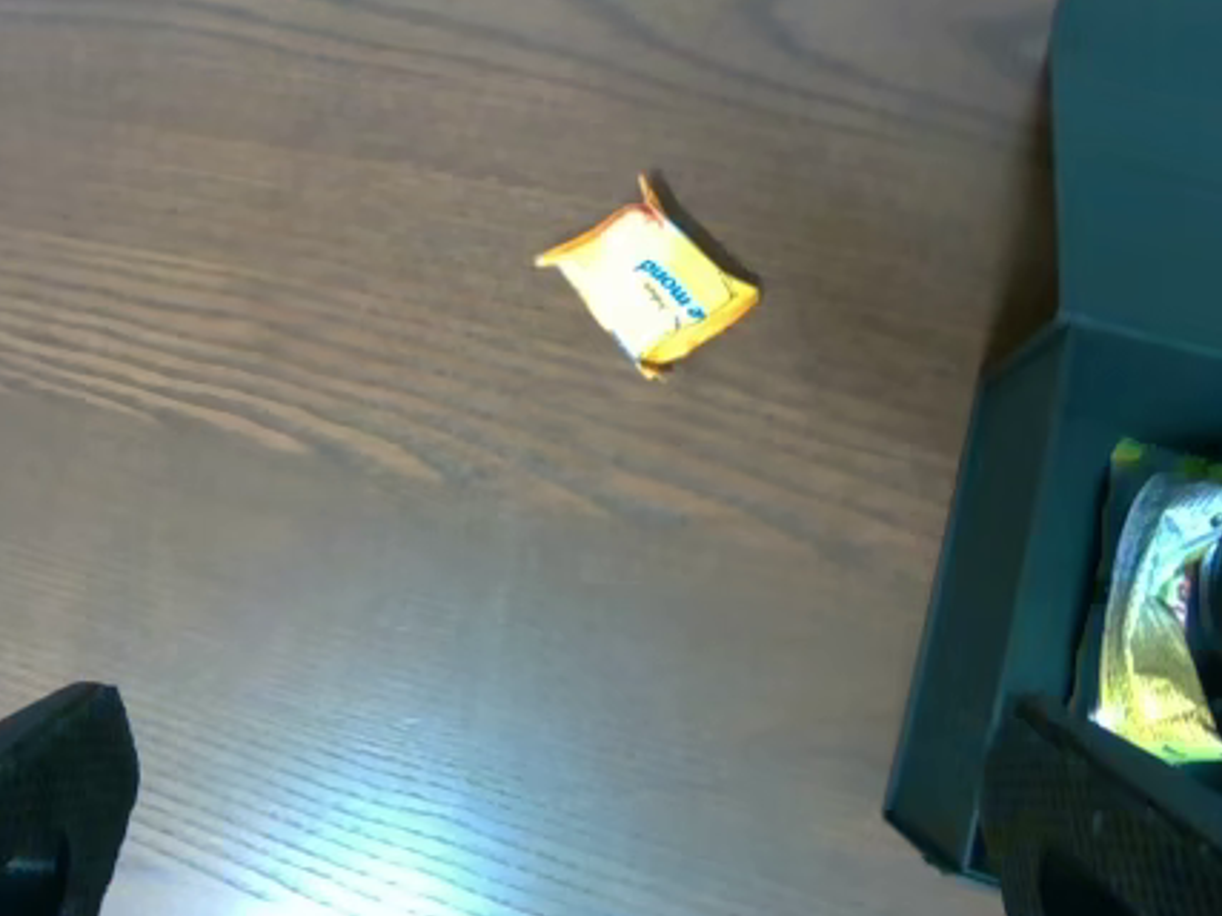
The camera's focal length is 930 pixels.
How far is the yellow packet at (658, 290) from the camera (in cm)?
38.8
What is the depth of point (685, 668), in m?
0.38
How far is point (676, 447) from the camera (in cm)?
39.5
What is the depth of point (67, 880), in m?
0.09
